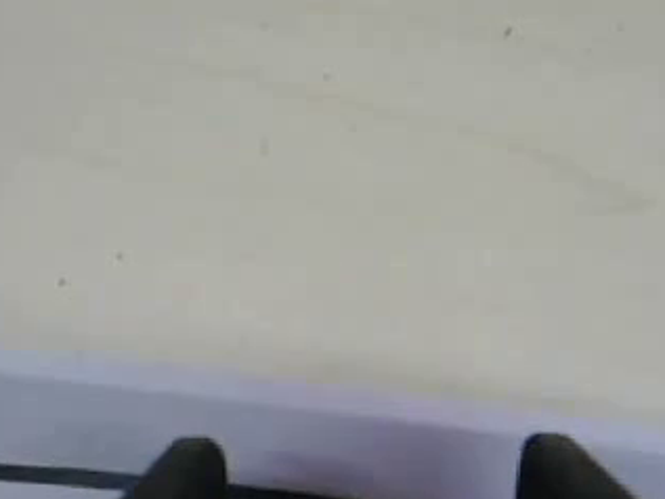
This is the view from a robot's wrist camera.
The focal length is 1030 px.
Operator: The spot at (152, 353) is how far from the camera?
Robot: 14.3 centimetres
Operator: Estimate how far from the lens the spot at (118, 66) is.
Robot: 15.2 centimetres
Operator: Looking at this photo, what's the depth of the spot at (626, 107)?
Robot: 14.8 centimetres
Operator: Checking: how far is the spot at (452, 242) from my camera right now?
Robot: 14.5 centimetres
Operator: Guess how far the spot at (506, 363) is from the lens.
Robot: 14.1 centimetres
Operator: I'd like to know the distance between the spot at (452, 242) and the spot at (431, 103).
Robot: 2.1 centimetres
Operator: Please report the distance between the lens and the spot at (196, 409).
Robot: 14.1 centimetres
